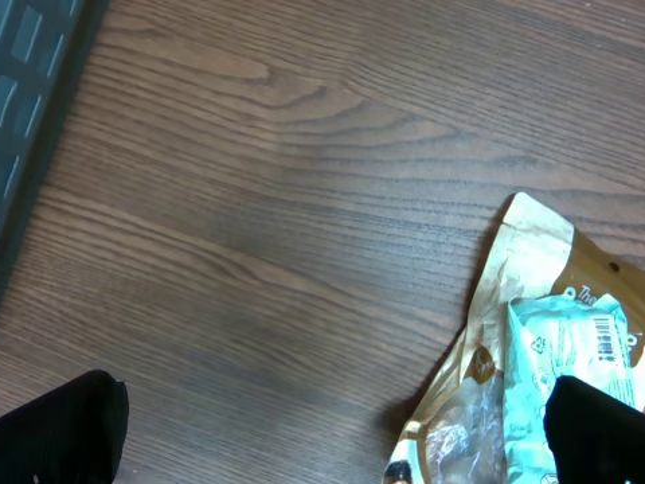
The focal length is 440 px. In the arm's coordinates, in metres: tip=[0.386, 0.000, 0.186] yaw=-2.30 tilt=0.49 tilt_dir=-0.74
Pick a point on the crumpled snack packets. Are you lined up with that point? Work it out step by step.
Crumpled snack packets: pixel (569, 351)
Going straight down, the gripper lands at: (326, 303)
Error right in the image ~ 0.133 m
Error up in the image ~ -0.020 m
Image right, in the arm's axes = (cos(yaw), sin(yaw)) = (cos(-2.30), sin(-2.30)) = (-0.666, -0.746)
Image up, in the arm's axes = (-sin(yaw), cos(yaw)) = (0.746, -0.666)
Move = error right * image right + error up * image up = 0.133 * (-0.666, -0.746) + (-0.020) * (0.746, -0.666) = (-0.103, -0.086) m
Target = tip + move = (0.386, 0.000) + (-0.103, -0.086) = (0.283, -0.086) m
Distance to move = sqrt((-0.103)**2 + (-0.086)**2) = 0.134 m
Lined up (within 0.02 m)? 0.134 >= 0.02, so no
